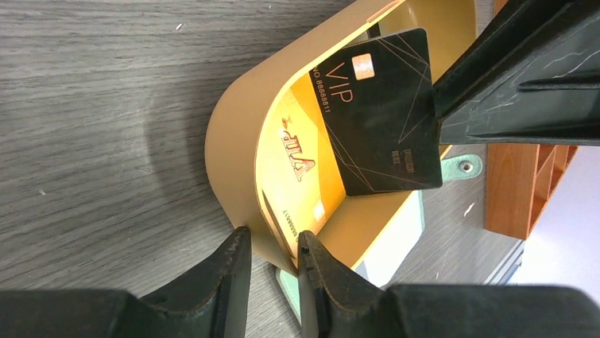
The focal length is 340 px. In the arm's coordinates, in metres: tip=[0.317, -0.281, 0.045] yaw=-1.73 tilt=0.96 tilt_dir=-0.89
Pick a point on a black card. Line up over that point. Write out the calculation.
Black card: pixel (373, 83)
Spot straight below the gripper: (233, 220)
Gap right in the image ≈ 0.055 m
Gap up in the image ≈ 0.066 m
Image right, in the arm's axes = (cos(yaw), sin(yaw)) = (cos(-1.73), sin(-1.73)) = (-0.159, -0.987)
Image up, in the arm's axes = (-sin(yaw), cos(yaw)) = (0.987, -0.159)
Move = gap right * image right + gap up * image up = 0.055 * (-0.159, -0.987) + 0.066 * (0.987, -0.159) = (0.056, -0.065) m
New position = tip + move = (0.317, -0.281) + (0.056, -0.065) = (0.373, -0.346) m
Length of the move = sqrt(0.056^2 + (-0.065)^2) = 0.086 m
Lined up before moving (within 0.02 m)? 0.086 >= 0.02, so no
